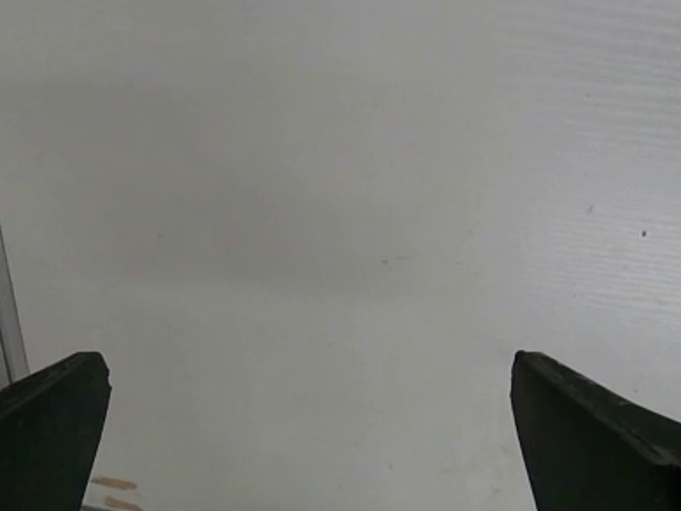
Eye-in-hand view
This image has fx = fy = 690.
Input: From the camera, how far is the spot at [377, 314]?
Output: Close to 32.8 centimeters.
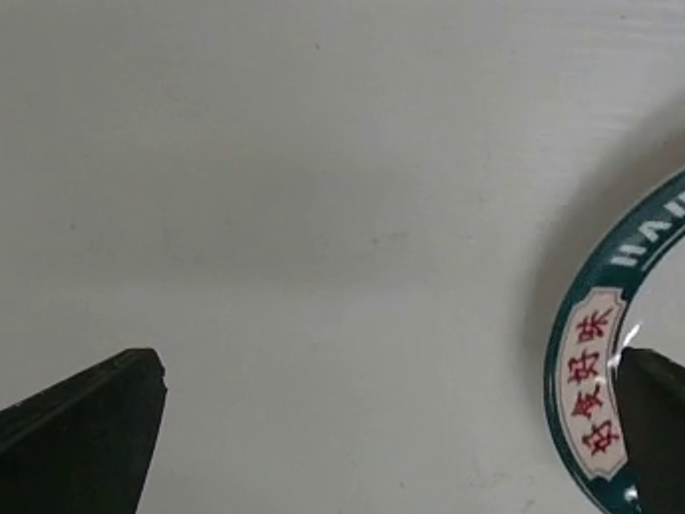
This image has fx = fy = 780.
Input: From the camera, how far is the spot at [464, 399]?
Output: Close to 31.1 centimeters.
